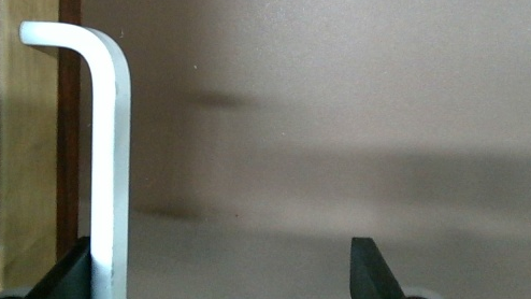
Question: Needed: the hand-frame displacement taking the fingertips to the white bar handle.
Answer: To land the fingertips on the white bar handle, translate the gripper 0.035 m left, 0.070 m up and 0.029 m back.

